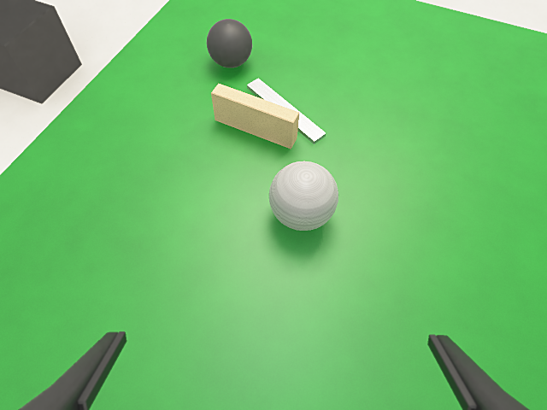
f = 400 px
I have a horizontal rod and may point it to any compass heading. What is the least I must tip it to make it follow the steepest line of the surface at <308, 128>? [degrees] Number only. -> 1
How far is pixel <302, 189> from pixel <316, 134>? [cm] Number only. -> 11.2
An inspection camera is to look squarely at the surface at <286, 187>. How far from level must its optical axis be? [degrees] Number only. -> 54
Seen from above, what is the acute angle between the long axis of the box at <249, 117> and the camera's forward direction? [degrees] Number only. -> 67
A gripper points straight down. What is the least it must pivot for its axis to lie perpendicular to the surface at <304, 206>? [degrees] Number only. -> 49
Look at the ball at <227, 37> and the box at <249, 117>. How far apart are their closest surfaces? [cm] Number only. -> 5.1
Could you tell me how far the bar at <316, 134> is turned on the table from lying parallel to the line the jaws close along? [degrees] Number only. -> 48
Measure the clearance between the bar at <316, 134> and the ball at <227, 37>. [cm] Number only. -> 2.3
